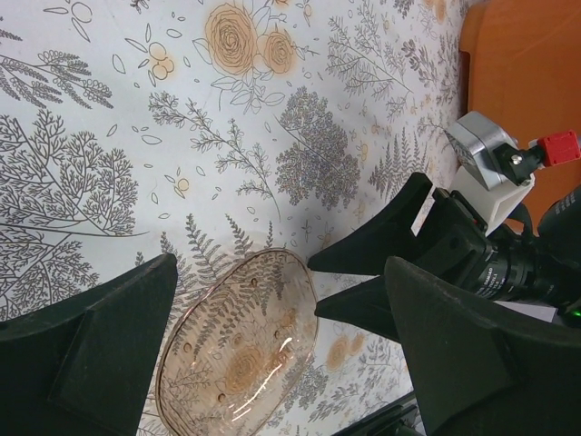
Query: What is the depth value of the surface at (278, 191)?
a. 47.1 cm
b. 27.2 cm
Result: b
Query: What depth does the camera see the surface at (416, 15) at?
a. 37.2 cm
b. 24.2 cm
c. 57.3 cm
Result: a
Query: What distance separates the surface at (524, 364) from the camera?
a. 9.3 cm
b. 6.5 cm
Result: b
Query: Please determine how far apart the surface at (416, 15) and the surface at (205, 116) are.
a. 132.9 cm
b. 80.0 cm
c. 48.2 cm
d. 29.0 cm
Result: d
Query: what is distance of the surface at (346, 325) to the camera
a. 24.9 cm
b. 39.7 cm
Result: b
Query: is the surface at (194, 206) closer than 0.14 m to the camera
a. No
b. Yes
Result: a
